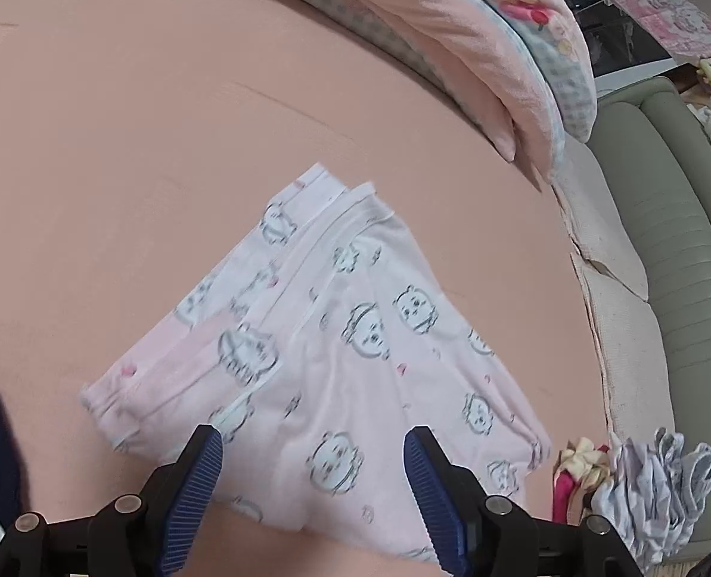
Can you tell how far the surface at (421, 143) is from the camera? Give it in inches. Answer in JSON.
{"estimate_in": 18.3}
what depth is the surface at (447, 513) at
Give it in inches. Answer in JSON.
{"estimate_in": 3.0}
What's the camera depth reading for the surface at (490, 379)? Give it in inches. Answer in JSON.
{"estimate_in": 12.9}
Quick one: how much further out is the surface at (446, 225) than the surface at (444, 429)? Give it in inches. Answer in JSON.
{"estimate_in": 5.4}
